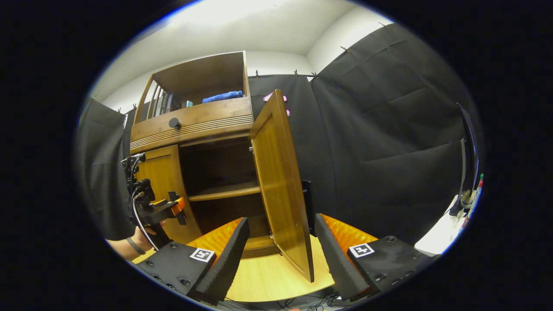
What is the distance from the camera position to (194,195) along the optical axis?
451mm

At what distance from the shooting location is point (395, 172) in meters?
0.558

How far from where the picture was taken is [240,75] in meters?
0.735

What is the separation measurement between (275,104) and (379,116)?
755 millimetres

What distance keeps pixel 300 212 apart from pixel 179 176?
0.443 meters

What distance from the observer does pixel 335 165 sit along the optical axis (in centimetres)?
100.3

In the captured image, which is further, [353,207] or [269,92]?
[269,92]

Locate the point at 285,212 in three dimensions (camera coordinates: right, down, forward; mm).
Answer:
(15, 116, 244)

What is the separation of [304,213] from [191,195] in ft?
1.510

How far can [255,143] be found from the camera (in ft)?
1.290

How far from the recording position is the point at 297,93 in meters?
1.085

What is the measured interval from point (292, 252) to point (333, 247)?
0.247 m

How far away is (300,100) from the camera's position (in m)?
1.079

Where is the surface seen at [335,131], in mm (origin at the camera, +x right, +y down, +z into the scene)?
(452, -247, 997)

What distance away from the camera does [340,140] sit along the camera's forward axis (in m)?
0.956

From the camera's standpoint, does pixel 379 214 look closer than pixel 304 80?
Yes

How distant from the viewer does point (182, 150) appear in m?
0.460

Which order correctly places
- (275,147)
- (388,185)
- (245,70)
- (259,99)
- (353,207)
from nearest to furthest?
(275,147) < (245,70) < (388,185) < (353,207) < (259,99)

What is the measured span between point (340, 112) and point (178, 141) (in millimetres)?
1023

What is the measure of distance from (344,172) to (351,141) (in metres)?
0.258

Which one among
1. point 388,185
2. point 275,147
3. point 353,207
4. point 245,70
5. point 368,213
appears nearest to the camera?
point 275,147

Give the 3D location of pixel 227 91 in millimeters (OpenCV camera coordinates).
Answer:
(-350, -542, 825)

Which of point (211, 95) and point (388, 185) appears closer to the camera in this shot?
point (388, 185)
